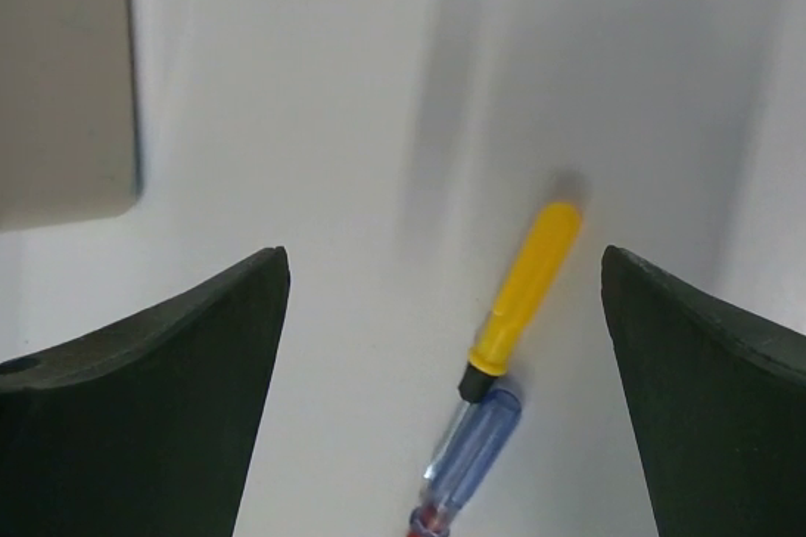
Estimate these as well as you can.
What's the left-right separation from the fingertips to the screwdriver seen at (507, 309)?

Right by 2.7 cm.

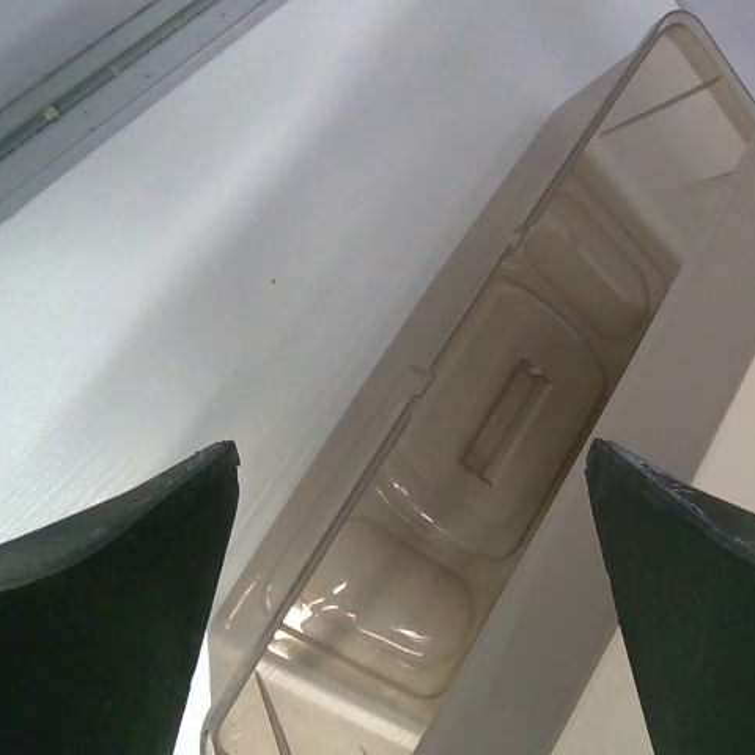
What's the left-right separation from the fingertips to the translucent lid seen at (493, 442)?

Right by 5.1 cm.

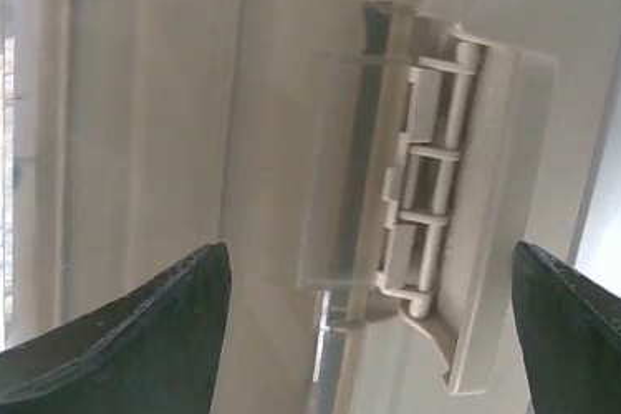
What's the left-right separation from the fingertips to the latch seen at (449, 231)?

Right by 2.1 cm.

